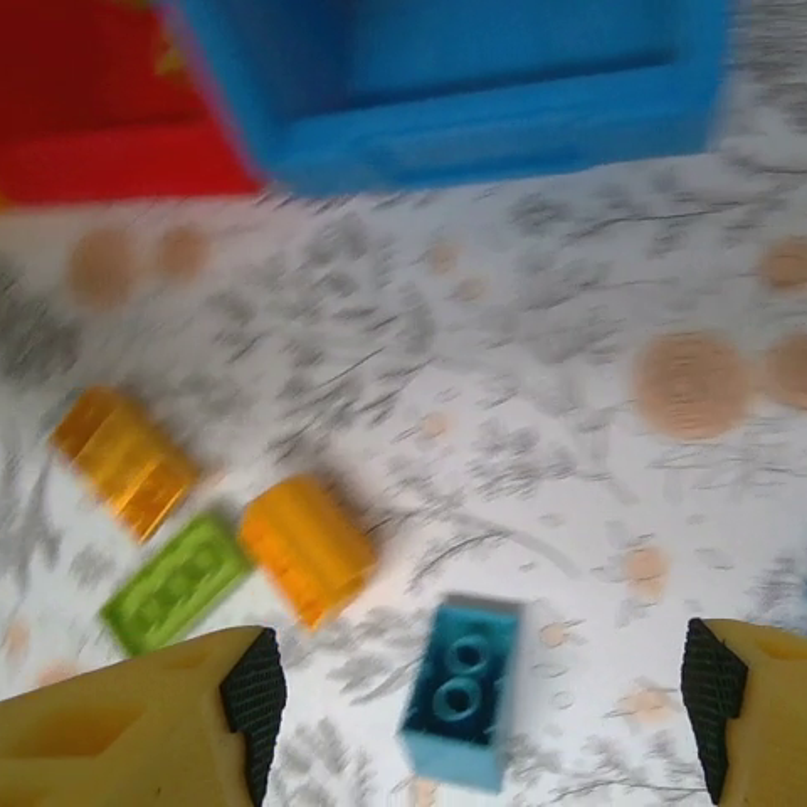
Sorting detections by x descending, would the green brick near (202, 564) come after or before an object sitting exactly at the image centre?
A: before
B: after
B
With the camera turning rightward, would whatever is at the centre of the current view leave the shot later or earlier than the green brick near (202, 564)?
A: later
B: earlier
A
